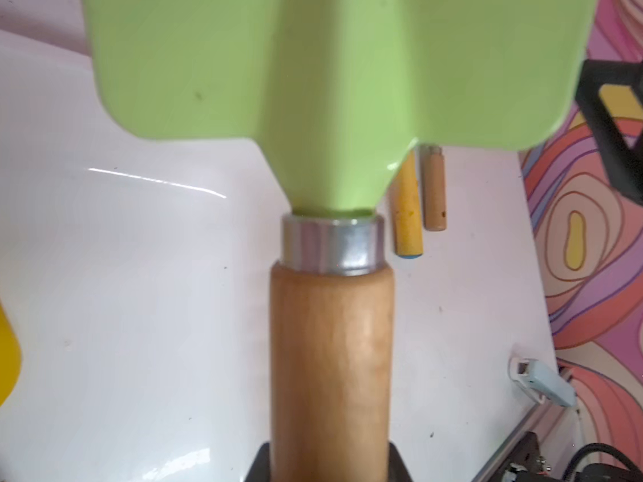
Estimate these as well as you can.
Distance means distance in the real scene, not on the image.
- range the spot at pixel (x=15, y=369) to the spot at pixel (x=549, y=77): 215 mm
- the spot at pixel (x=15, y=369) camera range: 167 mm
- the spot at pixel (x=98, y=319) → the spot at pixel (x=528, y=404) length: 550 mm
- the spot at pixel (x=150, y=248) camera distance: 220 mm
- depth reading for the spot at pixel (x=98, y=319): 199 mm
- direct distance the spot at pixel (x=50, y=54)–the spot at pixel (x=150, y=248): 107 mm
